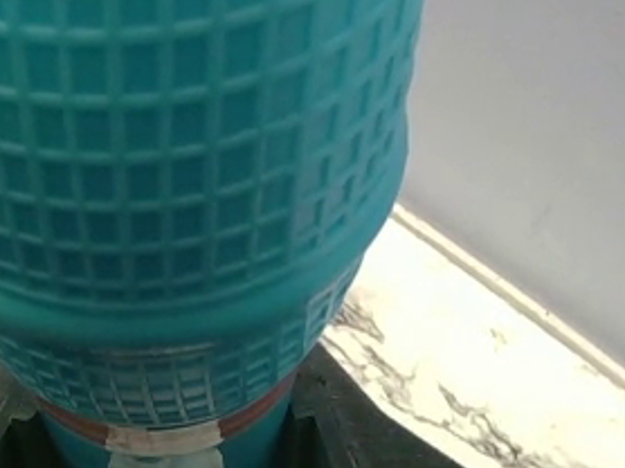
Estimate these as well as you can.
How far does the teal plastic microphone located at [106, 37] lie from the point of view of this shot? 5.3 centimetres.
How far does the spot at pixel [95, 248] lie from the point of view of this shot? 6.5 centimetres.
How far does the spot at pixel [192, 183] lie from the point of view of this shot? 6.2 centimetres.
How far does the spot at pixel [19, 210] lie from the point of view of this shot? 6.3 centimetres.
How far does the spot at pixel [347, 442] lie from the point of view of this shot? 9.6 centimetres.
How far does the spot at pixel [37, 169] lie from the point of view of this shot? 6.0 centimetres.
